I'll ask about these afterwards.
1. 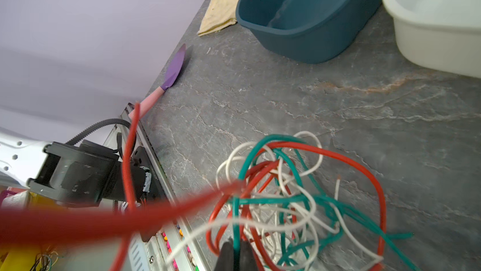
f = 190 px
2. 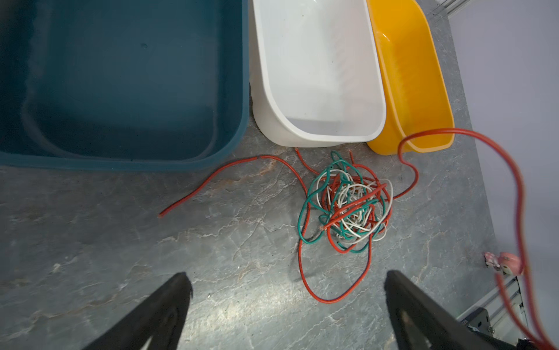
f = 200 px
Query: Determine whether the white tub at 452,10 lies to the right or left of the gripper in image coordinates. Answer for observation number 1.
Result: Right
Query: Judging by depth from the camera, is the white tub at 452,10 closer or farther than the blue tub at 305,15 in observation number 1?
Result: Closer
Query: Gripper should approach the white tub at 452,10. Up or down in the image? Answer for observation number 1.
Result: Up
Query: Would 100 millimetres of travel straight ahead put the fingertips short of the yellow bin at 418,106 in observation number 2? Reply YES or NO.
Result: YES
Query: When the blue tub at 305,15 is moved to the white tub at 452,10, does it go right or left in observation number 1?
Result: Right
